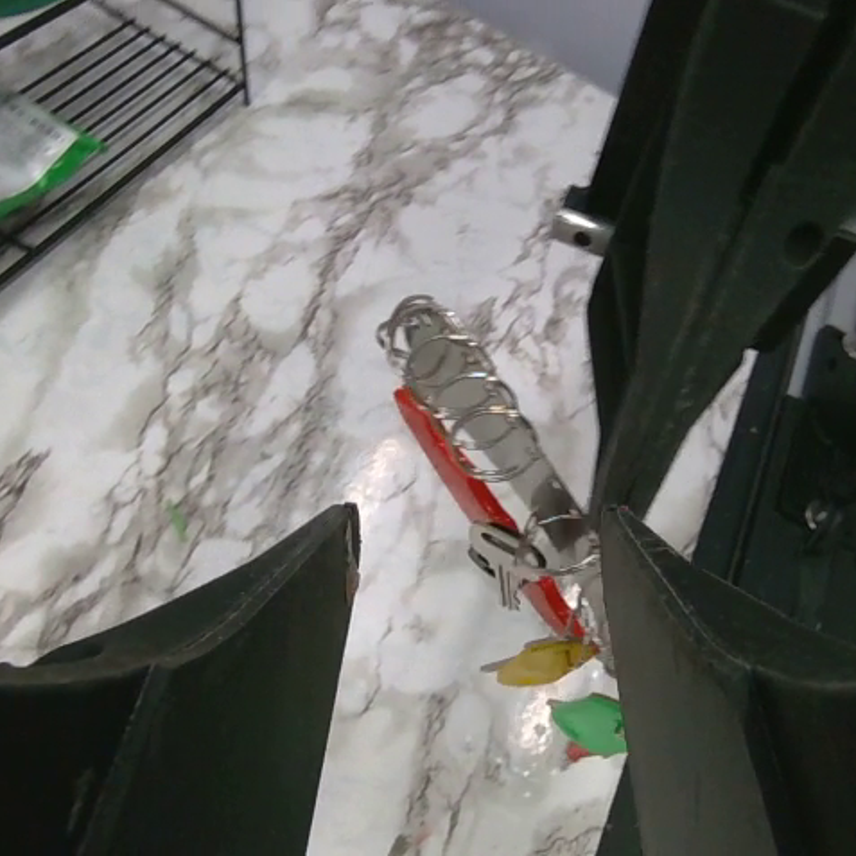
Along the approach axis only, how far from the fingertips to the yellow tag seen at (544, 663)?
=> 0.7 cm.
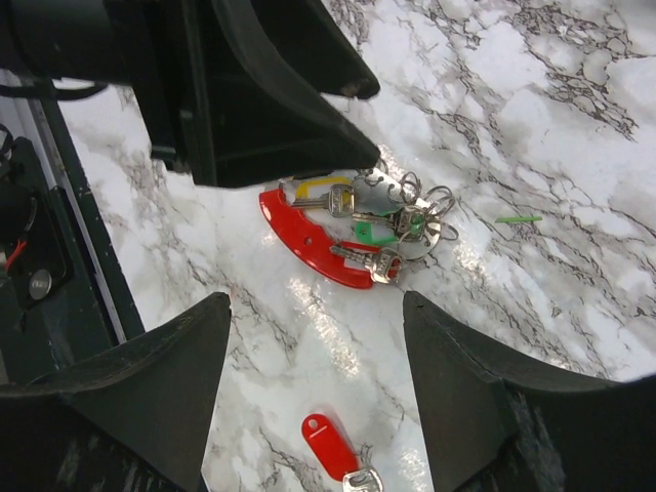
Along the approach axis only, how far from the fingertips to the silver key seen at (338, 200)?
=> 14.0 cm.
